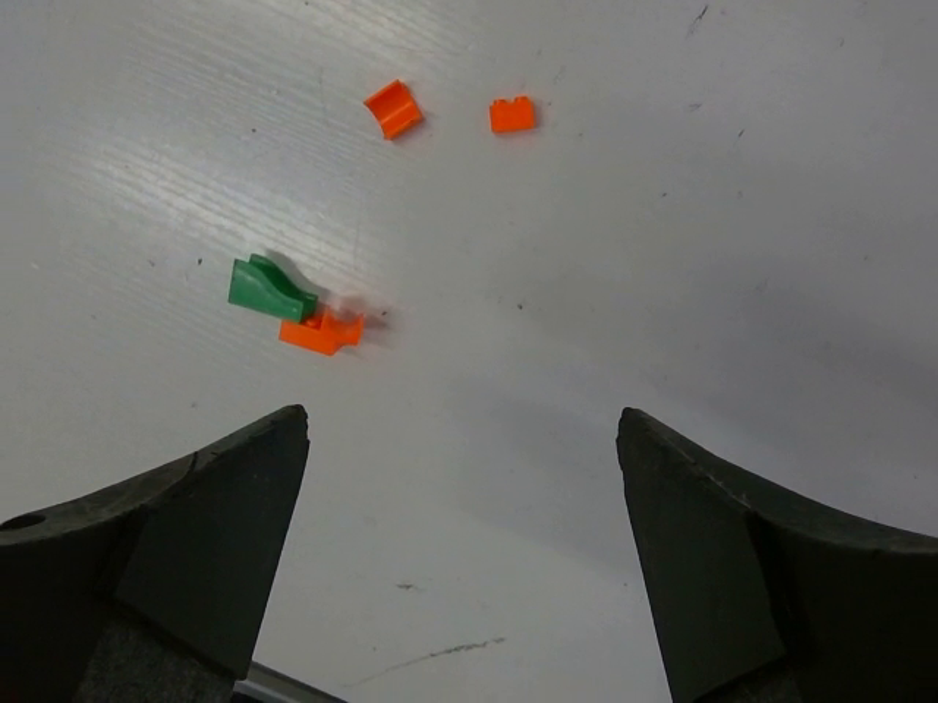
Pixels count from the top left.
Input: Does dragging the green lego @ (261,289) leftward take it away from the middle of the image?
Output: yes
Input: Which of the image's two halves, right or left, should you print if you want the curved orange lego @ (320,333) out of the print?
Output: right
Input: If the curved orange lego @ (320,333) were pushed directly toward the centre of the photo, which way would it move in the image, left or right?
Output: right
